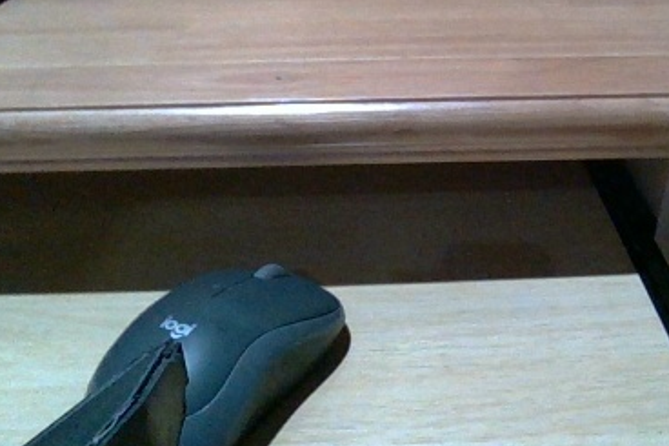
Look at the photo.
How much reach is still needed along the approach axis to get level with the mouse? Reply in plain English.
I'd say 93 millimetres.
With respect to the gripper, is the mouse located on the left or on the right? Reply in plain English.
Confirmed: left.
